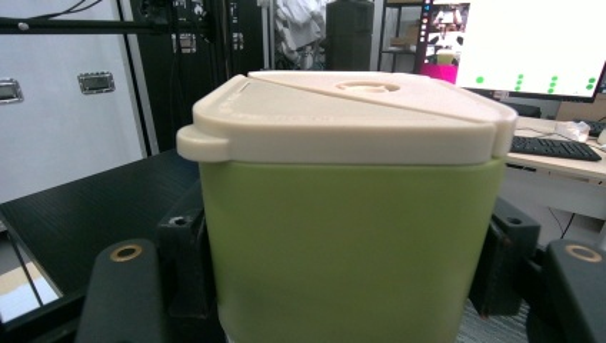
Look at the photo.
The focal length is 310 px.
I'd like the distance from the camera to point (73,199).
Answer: 27.4 cm
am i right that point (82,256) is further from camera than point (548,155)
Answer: no
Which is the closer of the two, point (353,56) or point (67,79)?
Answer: point (67,79)
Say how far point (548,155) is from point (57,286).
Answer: 126.1 cm
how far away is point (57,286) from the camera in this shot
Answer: 18.4 cm
